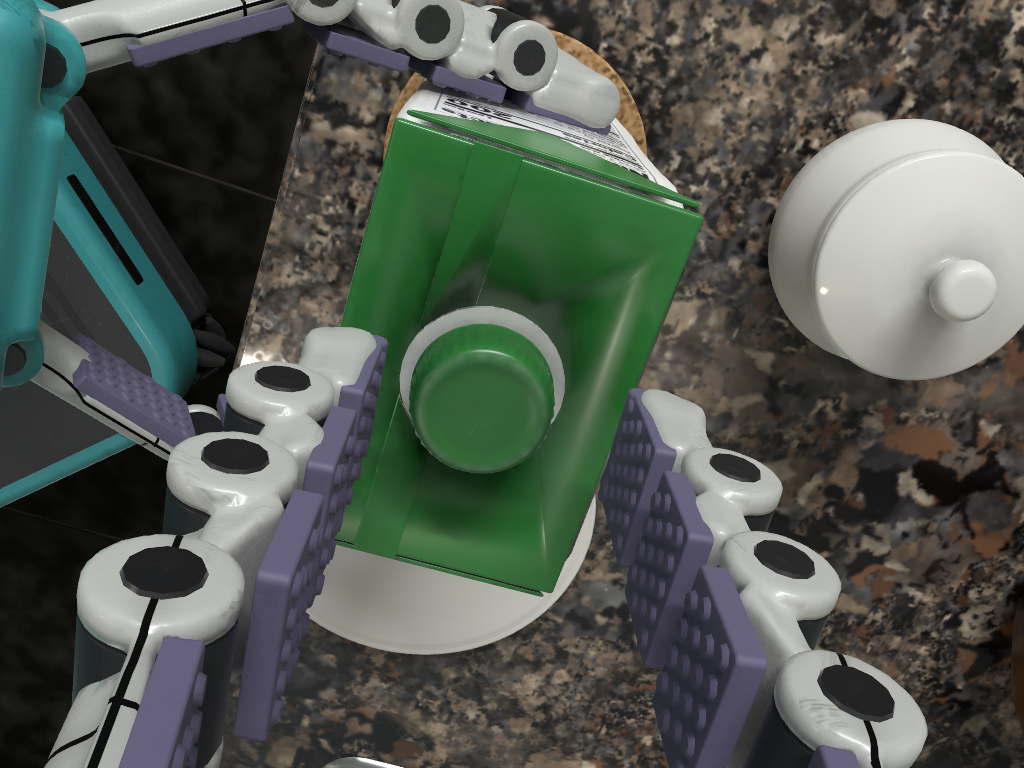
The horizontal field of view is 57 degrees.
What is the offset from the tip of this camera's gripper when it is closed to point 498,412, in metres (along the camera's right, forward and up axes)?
(0.000, 0.021, 0.008)

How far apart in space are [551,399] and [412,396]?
2.5cm

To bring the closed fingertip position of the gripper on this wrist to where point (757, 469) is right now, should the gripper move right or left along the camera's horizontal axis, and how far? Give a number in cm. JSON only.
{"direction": "right", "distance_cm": 3.9}

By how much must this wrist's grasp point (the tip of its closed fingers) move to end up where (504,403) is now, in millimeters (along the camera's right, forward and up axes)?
(1, 21, 10)

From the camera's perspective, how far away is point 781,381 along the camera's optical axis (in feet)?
1.314

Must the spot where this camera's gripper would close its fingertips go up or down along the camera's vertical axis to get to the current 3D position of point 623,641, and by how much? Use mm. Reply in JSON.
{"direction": "down", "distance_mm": 110}

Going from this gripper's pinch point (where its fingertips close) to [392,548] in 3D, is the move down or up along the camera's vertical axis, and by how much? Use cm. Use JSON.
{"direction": "down", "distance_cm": 2.1}

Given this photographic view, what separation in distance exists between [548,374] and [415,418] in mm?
26

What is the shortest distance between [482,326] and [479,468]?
2.6 cm

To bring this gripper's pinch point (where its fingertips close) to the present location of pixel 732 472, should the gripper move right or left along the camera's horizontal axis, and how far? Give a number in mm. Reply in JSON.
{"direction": "right", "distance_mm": 35}

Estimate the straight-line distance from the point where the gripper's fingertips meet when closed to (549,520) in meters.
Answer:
0.050

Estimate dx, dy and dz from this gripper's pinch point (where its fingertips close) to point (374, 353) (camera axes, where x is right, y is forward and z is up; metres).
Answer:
(-0.020, 0.003, 0.019)

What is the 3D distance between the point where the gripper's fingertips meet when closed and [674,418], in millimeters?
30

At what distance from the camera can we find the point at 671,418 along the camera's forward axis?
0.153 meters

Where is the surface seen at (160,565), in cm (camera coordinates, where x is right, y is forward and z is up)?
(-3.3, 9.0, -1.7)

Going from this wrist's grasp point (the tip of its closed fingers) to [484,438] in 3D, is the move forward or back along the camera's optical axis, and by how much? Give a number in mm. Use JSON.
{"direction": "forward", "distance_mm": 23}

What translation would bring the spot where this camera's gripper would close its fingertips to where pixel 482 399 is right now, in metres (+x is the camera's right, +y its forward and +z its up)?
(-0.003, 0.020, 0.011)

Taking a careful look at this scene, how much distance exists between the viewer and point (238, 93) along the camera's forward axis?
4.008ft

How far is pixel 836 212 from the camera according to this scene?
1.007ft

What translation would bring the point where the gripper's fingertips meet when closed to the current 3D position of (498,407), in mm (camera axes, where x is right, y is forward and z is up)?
(0, 21, 9)
